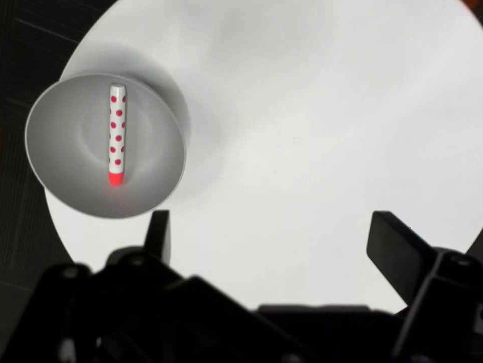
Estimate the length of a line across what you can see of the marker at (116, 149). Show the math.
Real size ≈ 12.6 cm
Edges: (116, 186), (118, 84)
Size in the image = sqrt((118 - 116)^2 + (186 - 84)^2) = 102 px
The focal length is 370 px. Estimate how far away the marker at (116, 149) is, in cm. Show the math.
Distance = focal length * real size / size in the image = 370 * 12.6 / 102 = 45.7 cm
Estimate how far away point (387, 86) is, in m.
0.427
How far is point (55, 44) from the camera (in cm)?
110.1
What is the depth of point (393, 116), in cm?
44.3
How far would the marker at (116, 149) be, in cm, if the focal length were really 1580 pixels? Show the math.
Distance = focal length * real size / size in the image = 1580 * 12.6 / 102 = 195.2 cm
